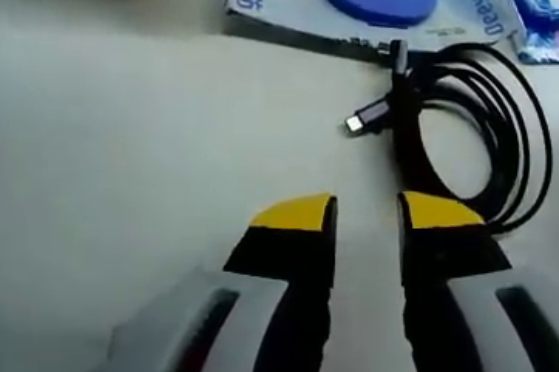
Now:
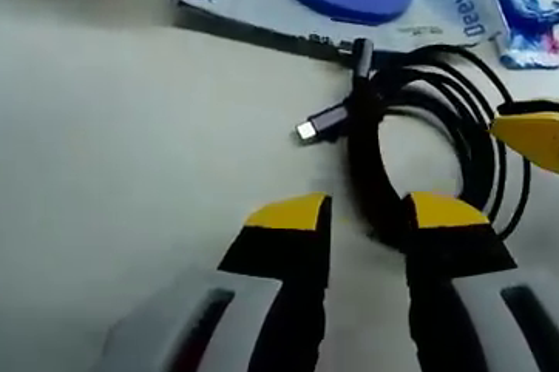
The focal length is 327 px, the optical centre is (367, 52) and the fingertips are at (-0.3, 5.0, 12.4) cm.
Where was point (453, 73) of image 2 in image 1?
[479, 69]
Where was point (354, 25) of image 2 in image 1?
[387, 28]
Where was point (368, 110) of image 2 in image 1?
[407, 104]
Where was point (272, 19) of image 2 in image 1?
[315, 25]
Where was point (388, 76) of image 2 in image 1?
[423, 73]
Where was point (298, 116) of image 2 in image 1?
[345, 111]
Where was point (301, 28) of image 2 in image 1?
[342, 32]
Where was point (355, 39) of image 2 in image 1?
[392, 40]
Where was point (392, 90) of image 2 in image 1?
[427, 85]
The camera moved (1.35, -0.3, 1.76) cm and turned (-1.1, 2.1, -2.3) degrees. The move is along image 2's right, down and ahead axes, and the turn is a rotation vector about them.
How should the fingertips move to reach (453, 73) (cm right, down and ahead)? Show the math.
In image 1: (479, 69)
Lens distortion: too large to triangulate
Estimated depth ≈ 20.3 cm
Right of the camera = (x − centre x) × depth / focal length = (453 − 367) × 20.3 / 327 = 5.3 cm
Down from the camera = (y − centre y) × depth / focal length = (73 − 52) × 20.3 / 327 = 1.3 cm
Offset = (right, down, depth) − fingertips = (5.3, 1.3, 20.3) − (-0.3, 5.0, 12.4) = (5.6, -3.7, 7.9) cm
If I closed now, would that point be between the fingertips? no
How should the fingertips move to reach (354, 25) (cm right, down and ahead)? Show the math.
In image 1: (387, 28)
Lens distortion: small
With the camera's turn undone = (387, 28) rotated by (1.1, -2.1, 2.3) degrees = (376, 22)
Shift in x = 376 − 354 = 22 px
Pixels from centre = 376 − 367 = 9 px
Depth = (focal length × move right − pixels from centre × move ahead) / shift = (327 × 1.35 − 9 × 1.76) / 22 = (441.45 − 15.84) / 22 = 425.61 / 22 = 19.3 cm
Right of the camera = (x − centre x) × depth / focal length = (354 − 367) × 19.3 / 327 = -0.8 cm
Down from the camera = (y − centre y) × depth / focal length = (25 − 52) × 19.3 / 327 = -1.6 cm
Offset = (right, down, depth) − fingertips = (-0.8, -1.6, 19.3) − (-0.3, 5.0, 12.4) = (-0.5, -6.6, 6.9) cm
If I closed now, would that point be between the fingertips? no
